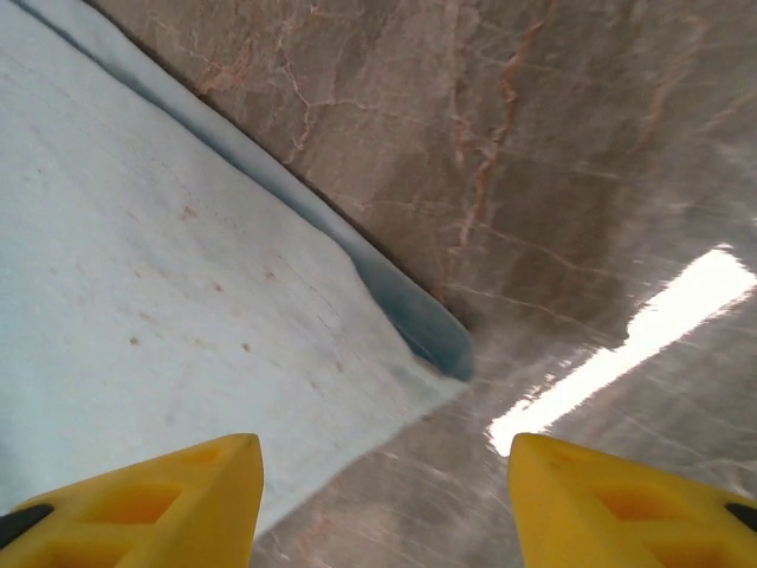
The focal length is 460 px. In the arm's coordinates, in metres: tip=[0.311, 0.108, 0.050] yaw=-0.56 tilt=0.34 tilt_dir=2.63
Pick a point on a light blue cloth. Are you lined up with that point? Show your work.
Light blue cloth: pixel (178, 312)
Where the gripper would land: (427, 361)
Error right in the image ≈ -0.078 m
Error up in the image ≈ 0.001 m
Image right, in the arm's axes = (cos(yaw), sin(yaw)) = (cos(-0.56), sin(-0.56)) = (0.847, -0.531)
Image up, in the arm's axes = (-sin(yaw), cos(yaw)) = (0.531, 0.847)
Move = error right × image right + error up × image up = -0.078 × (0.847, -0.531) + 0.001 × (0.531, 0.847) = (-0.066, 0.042) m
New position = tip + move = (0.311, 0.108) + (-0.066, 0.042) = (0.245, 0.150) m
Distance to move = √((-0.066)² + 0.042²) = 0.078 m
Lined up (within 0.02 m)? 0.078 ≥ 0.02, so no
